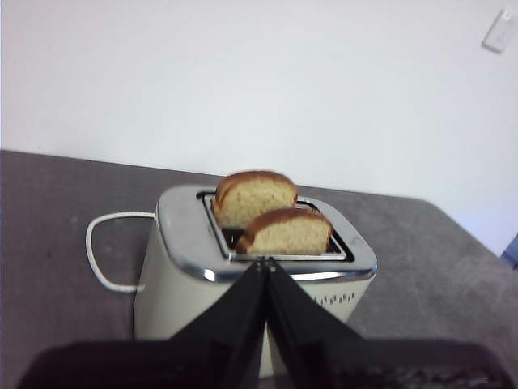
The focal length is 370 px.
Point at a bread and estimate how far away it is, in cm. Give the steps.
Location: (247, 194)
Edge pixels: (212, 212), (287, 179)
Size in the image = √((287 − 212)² + (212 − 179)²) = 82 px
True size ≈ 9.6 cm
Distance = focal length × true size / size in the image = 370 × 9.6 / 82 = 43.3 cm
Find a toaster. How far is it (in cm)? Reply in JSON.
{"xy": [193, 263], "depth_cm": 33.0}
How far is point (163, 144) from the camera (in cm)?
79.7
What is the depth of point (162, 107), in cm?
75.3
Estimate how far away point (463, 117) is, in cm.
108.9
